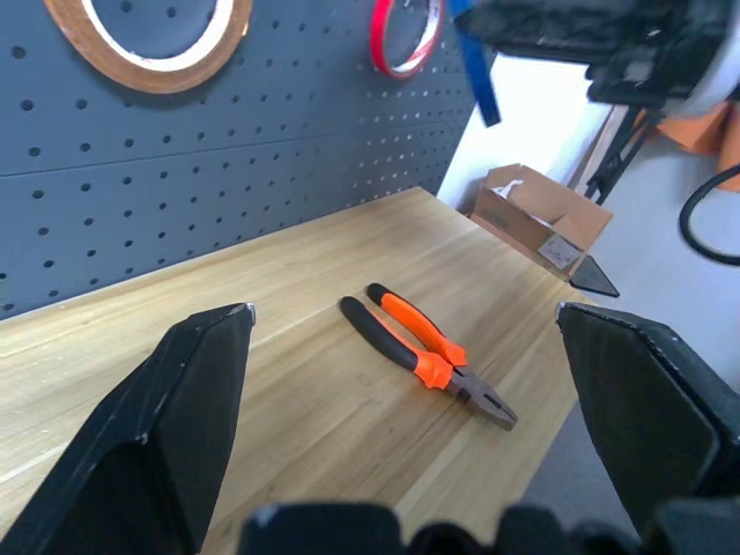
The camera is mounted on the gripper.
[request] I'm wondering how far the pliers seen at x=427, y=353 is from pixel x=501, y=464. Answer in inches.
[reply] 3.5 in
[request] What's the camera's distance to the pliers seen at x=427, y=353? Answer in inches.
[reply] 13.2 in
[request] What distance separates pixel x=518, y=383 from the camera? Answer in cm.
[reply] 36.6 cm
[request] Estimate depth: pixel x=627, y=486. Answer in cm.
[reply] 7.8 cm
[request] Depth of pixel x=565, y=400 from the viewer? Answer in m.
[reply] 0.367 m
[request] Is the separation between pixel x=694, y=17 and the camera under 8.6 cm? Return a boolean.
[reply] False
